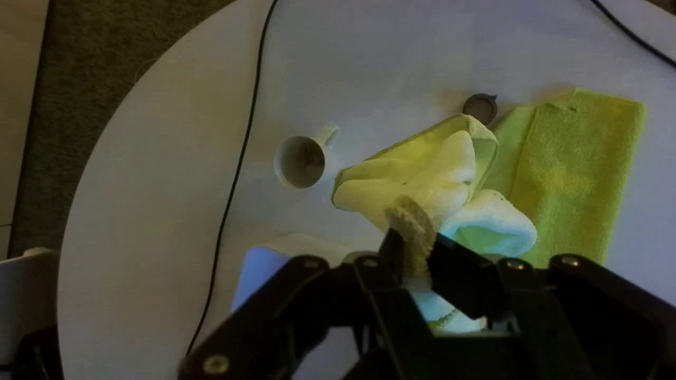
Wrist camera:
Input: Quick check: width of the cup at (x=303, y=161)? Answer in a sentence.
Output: The true width of the cup at (x=303, y=161) is 9.0 cm.
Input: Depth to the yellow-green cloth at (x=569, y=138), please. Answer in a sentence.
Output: The camera's distance to the yellow-green cloth at (x=569, y=138) comes out to 55.7 cm.
